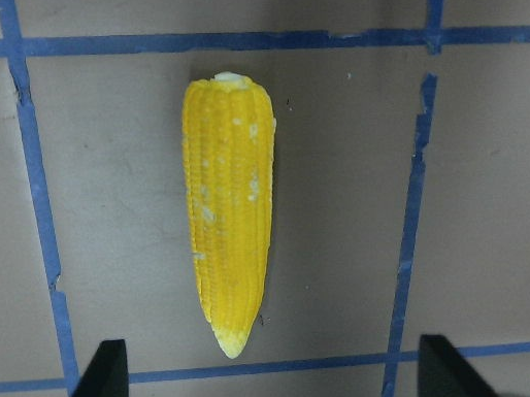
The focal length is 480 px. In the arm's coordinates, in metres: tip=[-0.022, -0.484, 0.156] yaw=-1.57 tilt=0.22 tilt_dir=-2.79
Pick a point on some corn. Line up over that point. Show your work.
Corn: pixel (227, 109)
Spot straight below the gripper: (240, 223)
Gap right in the image ≈ -0.006 m
Gap up in the image ≈ 0.063 m
Image right, in the arm's axes = (cos(yaw), sin(yaw)) = (cos(-1.57), sin(-1.57)) = (0.001, -1.000)
Image up, in the arm's axes = (-sin(yaw), cos(yaw)) = (1.000, 0.001)
Move = gap right × image right + gap up × image up = -0.006 × (0.001, -1.000) + 0.063 × (1.000, 0.001) = (0.063, 0.006) m
Goal = tip + move = (-0.022, -0.484) + (0.063, 0.006) = (0.041, -0.478) m
Length of the move = √(0.063² + 0.006²) = 0.063 m
Lined up before moving (within 0.02 m)? 0.063 ≥ 0.02, so no
